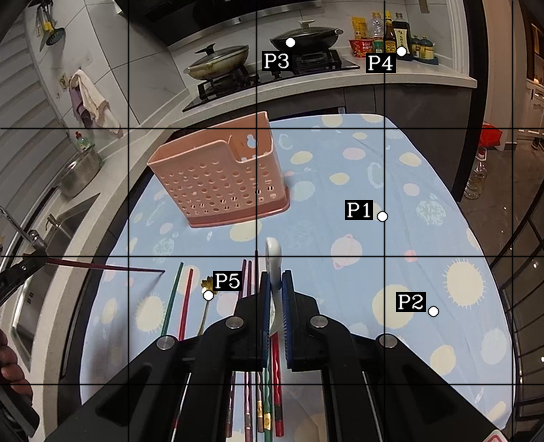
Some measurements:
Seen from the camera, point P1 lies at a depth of 0.295 metres.
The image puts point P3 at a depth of 0.715 metres.
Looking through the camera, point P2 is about 0.189 metres away.
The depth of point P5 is 0.286 metres.
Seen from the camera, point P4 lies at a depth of 0.711 metres.
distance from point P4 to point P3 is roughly 0.559 metres
